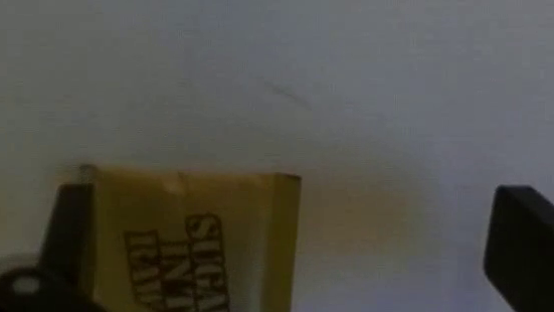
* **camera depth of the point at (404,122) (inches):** 6.7
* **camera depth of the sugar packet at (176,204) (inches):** 6.5
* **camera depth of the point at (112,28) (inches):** 6.1
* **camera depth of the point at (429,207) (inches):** 7.0
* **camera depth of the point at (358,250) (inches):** 7.0
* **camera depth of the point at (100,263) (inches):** 6.5
